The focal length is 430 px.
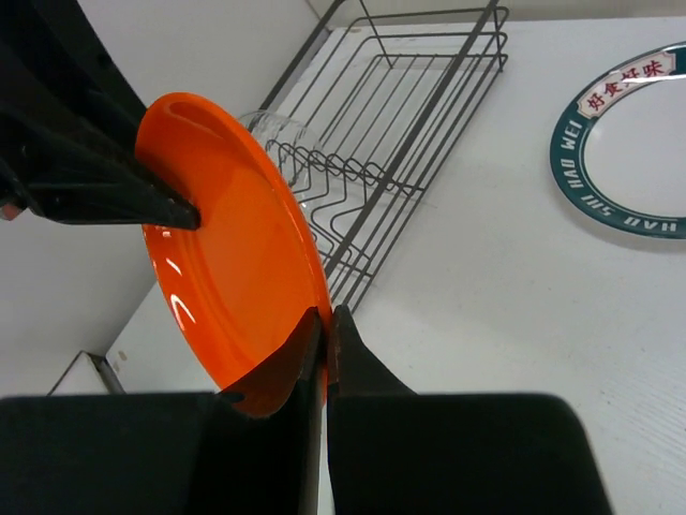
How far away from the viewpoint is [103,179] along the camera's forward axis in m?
0.20

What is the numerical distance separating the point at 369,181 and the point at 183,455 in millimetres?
522

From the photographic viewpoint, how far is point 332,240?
526 millimetres

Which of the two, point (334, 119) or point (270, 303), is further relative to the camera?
point (334, 119)

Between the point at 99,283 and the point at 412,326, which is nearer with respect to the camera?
the point at 412,326

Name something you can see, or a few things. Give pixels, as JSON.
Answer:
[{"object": "clear plate", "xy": [270, 133]}]

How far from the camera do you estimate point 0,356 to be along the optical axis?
63.7 centimetres

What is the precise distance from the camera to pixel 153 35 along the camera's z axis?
61.6 centimetres

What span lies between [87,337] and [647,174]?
0.81 m

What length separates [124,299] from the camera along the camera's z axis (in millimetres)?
731

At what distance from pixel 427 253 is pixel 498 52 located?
9.88 inches

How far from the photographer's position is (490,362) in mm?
363

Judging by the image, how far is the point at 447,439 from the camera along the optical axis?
3.1 cm

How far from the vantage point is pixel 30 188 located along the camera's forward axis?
0.20 meters

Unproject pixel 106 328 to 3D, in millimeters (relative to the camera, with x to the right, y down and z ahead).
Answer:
(-413, 118, 728)

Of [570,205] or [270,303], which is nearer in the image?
[270,303]

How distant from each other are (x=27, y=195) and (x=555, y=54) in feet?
1.68

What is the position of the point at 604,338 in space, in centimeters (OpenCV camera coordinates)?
(20.1, 6.0, 32.6)
